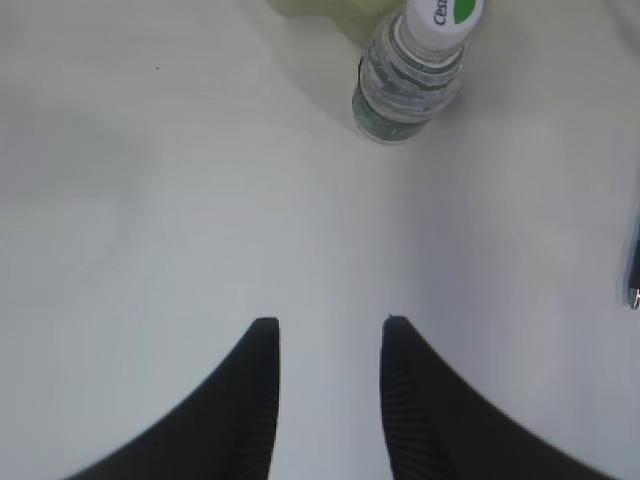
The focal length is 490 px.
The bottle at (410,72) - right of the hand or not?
yes
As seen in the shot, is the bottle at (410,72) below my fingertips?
No.
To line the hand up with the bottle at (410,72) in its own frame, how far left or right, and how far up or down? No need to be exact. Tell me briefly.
Move the gripper 4 centimeters right and 6 centimeters up.
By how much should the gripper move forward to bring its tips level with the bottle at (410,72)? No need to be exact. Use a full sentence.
The approach depth from the fingertips to the bottle at (410,72) is about 17 centimeters.
